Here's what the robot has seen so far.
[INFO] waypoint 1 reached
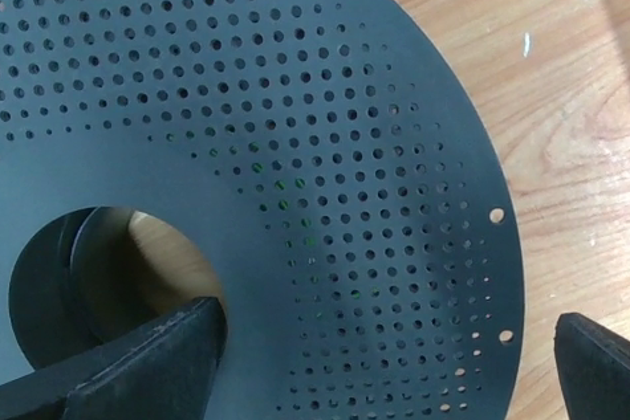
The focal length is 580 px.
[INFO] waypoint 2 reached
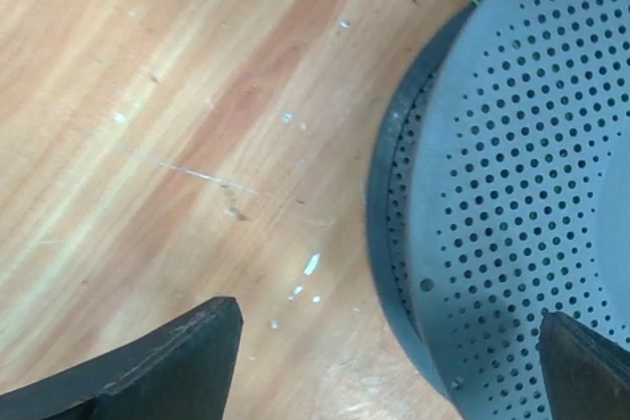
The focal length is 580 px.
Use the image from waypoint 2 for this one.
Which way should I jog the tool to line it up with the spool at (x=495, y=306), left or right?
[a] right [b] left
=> [a] right
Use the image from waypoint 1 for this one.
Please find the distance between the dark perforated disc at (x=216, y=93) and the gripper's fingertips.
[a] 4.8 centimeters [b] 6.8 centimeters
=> [b] 6.8 centimeters
